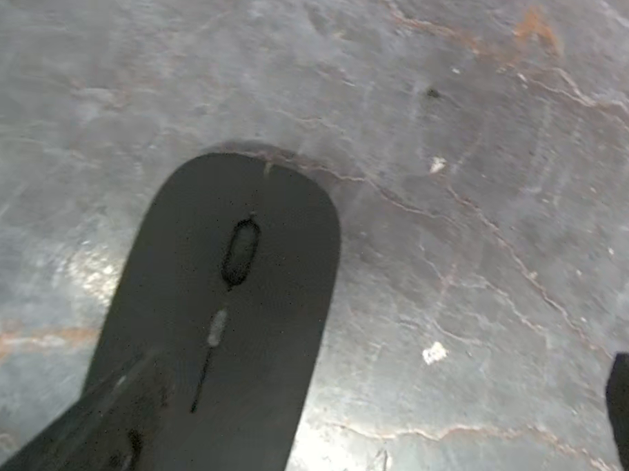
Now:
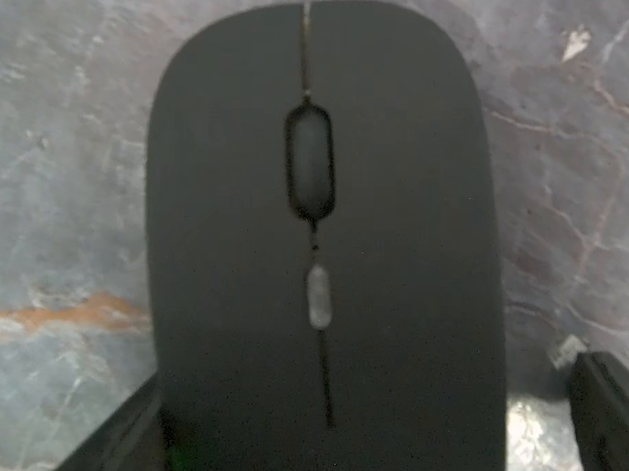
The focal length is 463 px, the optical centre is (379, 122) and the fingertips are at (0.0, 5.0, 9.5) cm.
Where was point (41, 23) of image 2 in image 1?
[117, 134]
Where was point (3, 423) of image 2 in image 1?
[34, 420]
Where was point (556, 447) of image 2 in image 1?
[425, 419]
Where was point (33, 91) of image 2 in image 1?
[104, 176]
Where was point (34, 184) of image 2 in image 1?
[93, 238]
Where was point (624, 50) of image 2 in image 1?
[463, 169]
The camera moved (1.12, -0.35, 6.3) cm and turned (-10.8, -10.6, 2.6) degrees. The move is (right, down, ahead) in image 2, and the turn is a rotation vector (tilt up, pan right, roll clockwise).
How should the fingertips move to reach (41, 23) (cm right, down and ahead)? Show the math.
Match in image 1: (117, 134)
Lens distortion: small
Corrected for the turn = (117, 134) rotated by (10.8, 10.6, -2.6) degrees = (217, 58)
Shift in x = 217 − 41 = 176 px
Pixels from centre = 217 − 379 = -162 px
Depth = (focal length × move right − pixels from centre × move ahead) ÷ shift = (463 × 1.12 − (-162) × 6.3) ÷ 176 = (518.56 − (-1020.6)) ÷ 176 = 1539.16 ÷ 176 = 8.7 cm
Right of the camera = (x − centre x) × depth ÷ focal length = (41 − 379) × 8.7 ÷ 463 = -6.4 cm
Down from the camera = (y − centre y) × depth ÷ focal length = (23 − 122) × 8.7 ÷ 463 = -1.9 cm
From the fingertips = (right, down, depth) − fingertips = (-6.4, -1.9, 8.7) − (0.0, 5.0, 9.5) = (-6.4, -6.9, -0.8) cm
Would closing now pinch that exact spot? no
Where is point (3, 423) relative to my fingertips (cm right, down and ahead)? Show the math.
Match in image 1: (34, 420)
Lens distortion: small
Corrected for the turn = (34, 420) rotated by (10.8, 10.6, -2.6) degrees = (185, 297)
Shift in x = 185 − 3 = 182 px
Pixels from centre = 185 − 379 = -194 px
Depth = (focal length × move right − pixels from centre × move ahead) ÷ shift = (463 × 1.12 − (-194) × 6.3) ÷ 182 = (518.56 − (-1222.2)) ÷ 182 = 1740.76 ÷ 182 = 9.6 cm
Right of the camera ≈ -7.8 cm
Down from the camera ≈ 5.8 cm
From the fingertips = (right, down, depth) − fingertips = (-7.8, 5.8, 9.6) − (0.0, 5.0, 9.5) = (-7.8, 0.8, 0.1) cm
Would closing now pinch that exact spot? no
